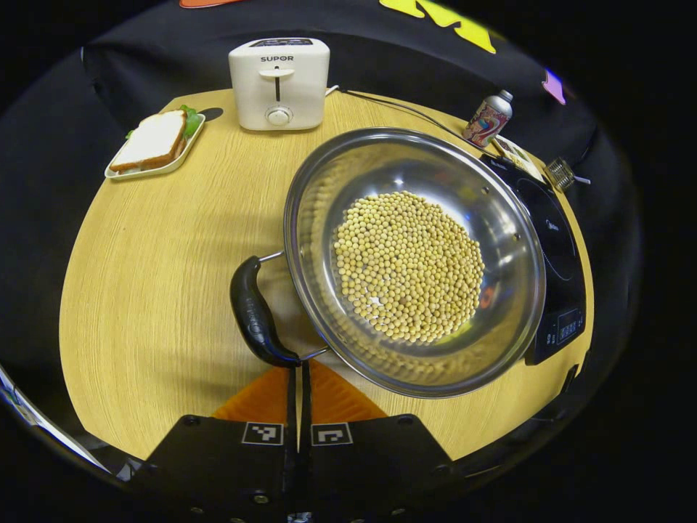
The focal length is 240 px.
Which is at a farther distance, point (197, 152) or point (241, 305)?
point (197, 152)

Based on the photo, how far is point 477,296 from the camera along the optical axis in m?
0.222

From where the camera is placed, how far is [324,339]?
0.421 feet

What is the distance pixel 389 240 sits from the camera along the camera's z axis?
22.7cm

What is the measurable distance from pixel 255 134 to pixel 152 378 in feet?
1.152

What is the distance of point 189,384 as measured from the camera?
0.134 meters

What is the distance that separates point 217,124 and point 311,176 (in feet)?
0.826

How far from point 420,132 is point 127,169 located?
360mm

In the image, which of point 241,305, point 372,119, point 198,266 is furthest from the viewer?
point 372,119

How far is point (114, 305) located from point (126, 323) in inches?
1.11

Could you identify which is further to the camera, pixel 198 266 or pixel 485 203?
pixel 485 203

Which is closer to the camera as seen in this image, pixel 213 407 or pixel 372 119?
pixel 213 407

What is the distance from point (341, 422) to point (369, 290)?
0.449ft

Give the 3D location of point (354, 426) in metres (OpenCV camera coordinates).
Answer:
(0.006, 0.070, 0.067)

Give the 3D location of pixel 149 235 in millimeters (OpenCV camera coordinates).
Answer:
(-200, -32, 171)

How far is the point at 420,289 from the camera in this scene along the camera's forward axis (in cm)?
21.4

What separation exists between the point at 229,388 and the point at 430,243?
9.67 inches

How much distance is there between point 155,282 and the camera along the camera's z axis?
158 millimetres

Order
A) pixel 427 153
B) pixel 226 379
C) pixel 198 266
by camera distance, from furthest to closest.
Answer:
1. pixel 427 153
2. pixel 198 266
3. pixel 226 379

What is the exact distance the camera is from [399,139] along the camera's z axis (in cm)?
20.5

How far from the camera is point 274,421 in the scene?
71 mm

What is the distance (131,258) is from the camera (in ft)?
0.515

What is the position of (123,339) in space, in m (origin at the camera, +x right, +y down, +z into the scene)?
(-0.202, 0.084, 0.126)
